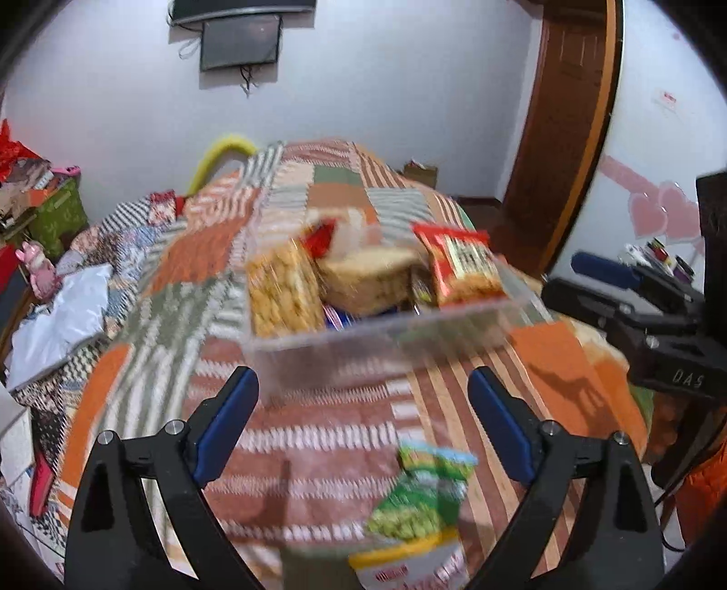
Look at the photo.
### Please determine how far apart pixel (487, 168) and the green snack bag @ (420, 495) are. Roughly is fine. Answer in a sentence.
A string stretched from pixel (487, 168) to the green snack bag @ (420, 495) would measure 2.38 m.

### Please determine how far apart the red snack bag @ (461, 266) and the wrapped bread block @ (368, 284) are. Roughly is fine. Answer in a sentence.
A string stretched from the red snack bag @ (461, 266) to the wrapped bread block @ (368, 284) would measure 0.09 m.

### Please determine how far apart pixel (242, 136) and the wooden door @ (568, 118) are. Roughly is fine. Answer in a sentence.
A string stretched from pixel (242, 136) to the wooden door @ (568, 118) would measure 2.12 m.

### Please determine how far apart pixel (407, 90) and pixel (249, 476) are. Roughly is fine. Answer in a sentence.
A string stretched from pixel (407, 90) to pixel (249, 476) would measure 1.84 m.

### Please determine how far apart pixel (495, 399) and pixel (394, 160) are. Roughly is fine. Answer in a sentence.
A string stretched from pixel (495, 399) to pixel (394, 160) would measure 1.83 m.

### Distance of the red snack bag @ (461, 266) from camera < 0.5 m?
Yep.

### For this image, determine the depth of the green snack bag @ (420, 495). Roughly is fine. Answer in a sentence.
The scene depth at the green snack bag @ (420, 495) is 0.14 m.

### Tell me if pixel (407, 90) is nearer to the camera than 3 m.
Yep.

